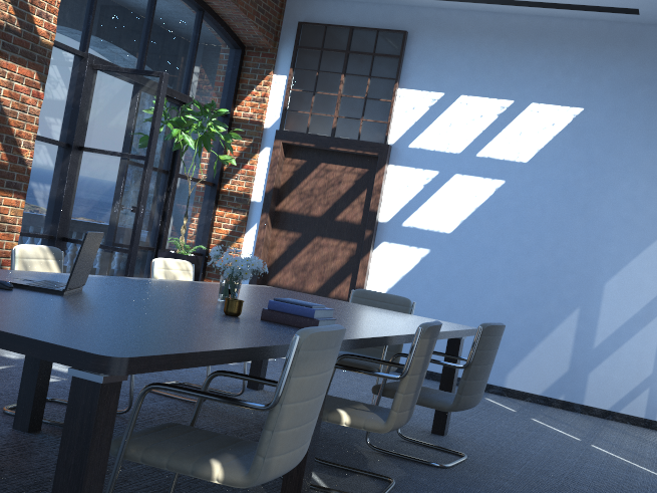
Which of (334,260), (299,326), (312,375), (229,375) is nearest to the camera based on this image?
(312,375)

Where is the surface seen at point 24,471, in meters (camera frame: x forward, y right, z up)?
(3.98, -1.33, -0.99)

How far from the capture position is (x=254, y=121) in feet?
34.2

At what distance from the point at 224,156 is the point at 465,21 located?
9.81 feet

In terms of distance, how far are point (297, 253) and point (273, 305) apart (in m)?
6.05

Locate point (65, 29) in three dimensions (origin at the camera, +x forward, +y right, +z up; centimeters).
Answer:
(787, -228, 188)

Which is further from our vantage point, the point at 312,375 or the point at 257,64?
the point at 257,64

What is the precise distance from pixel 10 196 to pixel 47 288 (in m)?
3.42

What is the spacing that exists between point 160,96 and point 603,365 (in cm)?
500

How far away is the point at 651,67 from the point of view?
29.0ft

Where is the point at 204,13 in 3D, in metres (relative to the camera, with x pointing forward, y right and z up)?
(9.72, -1.34, 2.51)

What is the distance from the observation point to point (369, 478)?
4848 mm

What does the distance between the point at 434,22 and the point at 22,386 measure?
6.59 m

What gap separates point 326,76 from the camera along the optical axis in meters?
10.1

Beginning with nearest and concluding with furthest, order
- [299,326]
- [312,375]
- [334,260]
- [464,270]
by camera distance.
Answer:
[312,375], [299,326], [464,270], [334,260]

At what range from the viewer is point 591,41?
9.08m

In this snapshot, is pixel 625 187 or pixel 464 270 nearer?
pixel 625 187

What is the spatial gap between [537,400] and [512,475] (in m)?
3.66

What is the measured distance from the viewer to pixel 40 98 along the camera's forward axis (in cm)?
704

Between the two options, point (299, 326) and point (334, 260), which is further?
point (334, 260)

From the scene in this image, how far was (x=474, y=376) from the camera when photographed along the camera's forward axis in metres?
5.40

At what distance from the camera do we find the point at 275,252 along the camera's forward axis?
10.3 meters

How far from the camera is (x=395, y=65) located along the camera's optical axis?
9.83 metres
